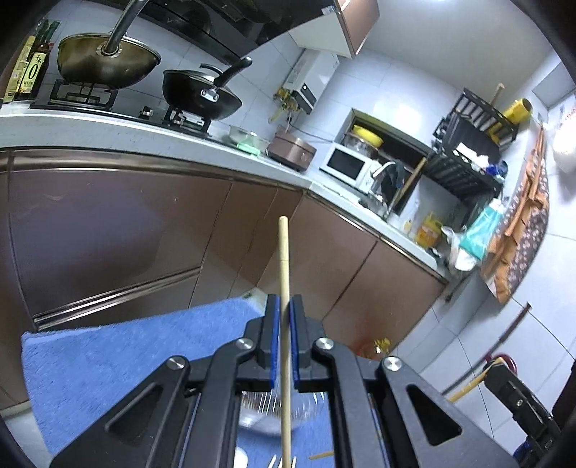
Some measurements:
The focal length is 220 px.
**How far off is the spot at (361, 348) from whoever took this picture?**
1026 millimetres

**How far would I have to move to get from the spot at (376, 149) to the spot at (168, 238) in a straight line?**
1586 millimetres

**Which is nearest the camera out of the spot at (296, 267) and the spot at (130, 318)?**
the spot at (130, 318)

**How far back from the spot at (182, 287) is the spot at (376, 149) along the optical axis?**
839 millimetres

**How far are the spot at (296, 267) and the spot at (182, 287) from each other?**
688 millimetres

